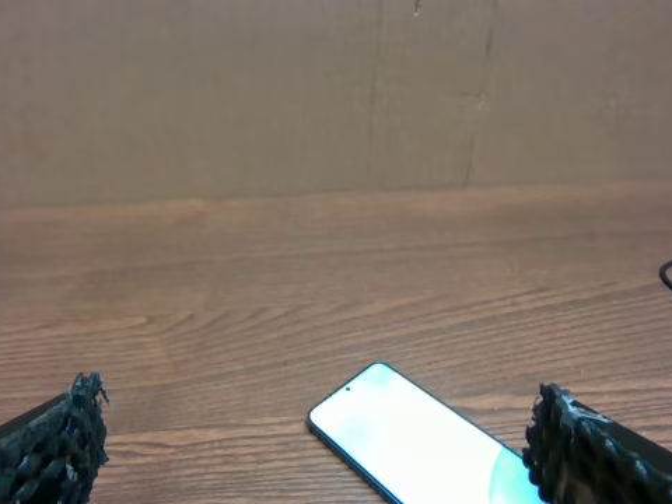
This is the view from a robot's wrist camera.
Quick sanity check: is the phone at (x=426, y=457) closer than 6 inches to the end effector tips? Write 1 for yes and 0 for no. 0
